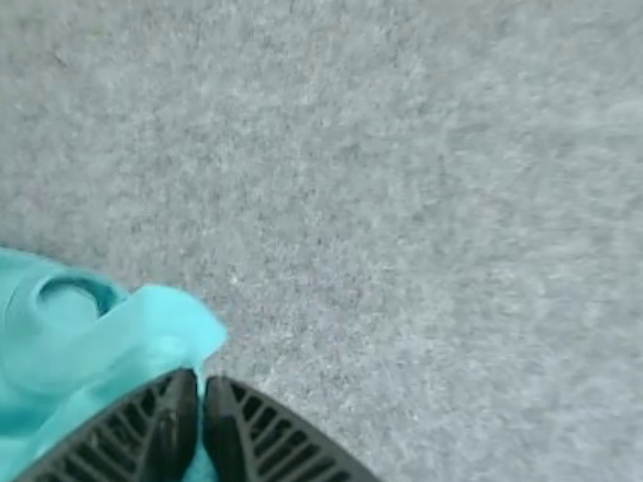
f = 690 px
### From pixel (498,164), how far is pixel (622,325) in cm? Round it.
10 cm.

### Report the depth value at pixel (316,11). Use cm. Round it.
40 cm.

### Tell me how far into the scene pixel (475,50) sits, measured from the camera. Use cm. Round it.
39 cm.

